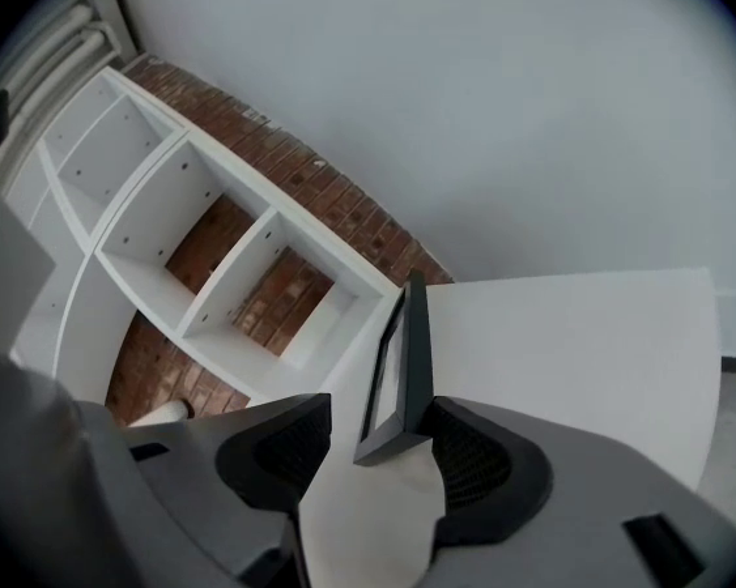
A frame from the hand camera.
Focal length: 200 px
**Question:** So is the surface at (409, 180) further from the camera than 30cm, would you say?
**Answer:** Yes.

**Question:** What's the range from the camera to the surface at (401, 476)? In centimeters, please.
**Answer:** 11.3cm.

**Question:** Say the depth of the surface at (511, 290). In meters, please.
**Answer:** 0.147m.

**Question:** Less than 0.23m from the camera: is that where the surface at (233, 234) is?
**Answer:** No.

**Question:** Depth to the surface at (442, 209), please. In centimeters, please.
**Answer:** 52.9cm.

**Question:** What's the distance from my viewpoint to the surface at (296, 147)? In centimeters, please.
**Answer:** 59.7cm.

